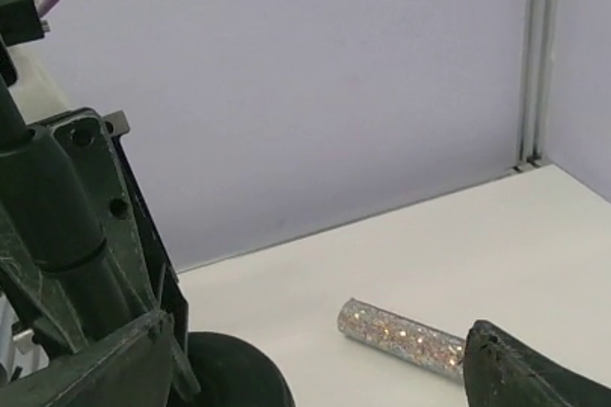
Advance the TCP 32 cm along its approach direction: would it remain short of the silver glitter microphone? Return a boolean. false
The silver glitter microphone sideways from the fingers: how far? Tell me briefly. Looks like 7.0 cm to the right.
